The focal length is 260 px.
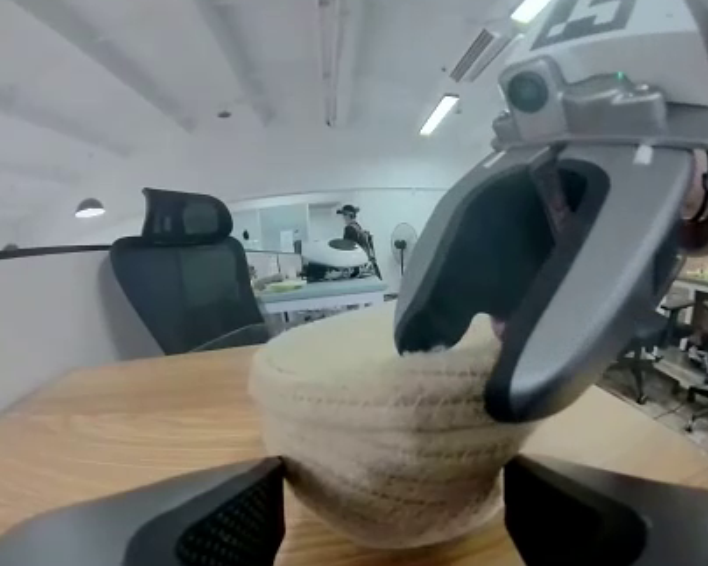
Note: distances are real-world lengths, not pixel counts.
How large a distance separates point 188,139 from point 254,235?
2390mm

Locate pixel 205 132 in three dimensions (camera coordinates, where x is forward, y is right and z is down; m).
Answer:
(4.825, -2.935, -3.006)

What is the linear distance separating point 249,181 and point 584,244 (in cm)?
579.6

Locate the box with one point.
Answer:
(370,452)

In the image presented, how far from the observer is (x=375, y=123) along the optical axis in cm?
507.4

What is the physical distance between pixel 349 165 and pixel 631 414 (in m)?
5.61

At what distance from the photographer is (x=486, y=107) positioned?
3.77m

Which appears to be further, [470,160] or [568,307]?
[470,160]

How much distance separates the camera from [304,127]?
5.00 m

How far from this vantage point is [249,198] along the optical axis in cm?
521.2

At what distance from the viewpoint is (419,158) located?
5.22 meters

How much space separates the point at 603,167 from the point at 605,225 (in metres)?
0.04

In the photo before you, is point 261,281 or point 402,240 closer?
point 261,281

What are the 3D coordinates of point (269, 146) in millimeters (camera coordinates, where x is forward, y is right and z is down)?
(5024, -1674, -2659)

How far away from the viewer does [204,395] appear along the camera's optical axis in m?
0.28

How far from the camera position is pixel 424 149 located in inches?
204.62

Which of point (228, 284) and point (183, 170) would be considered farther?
point (183, 170)

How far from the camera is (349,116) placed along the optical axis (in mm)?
4876
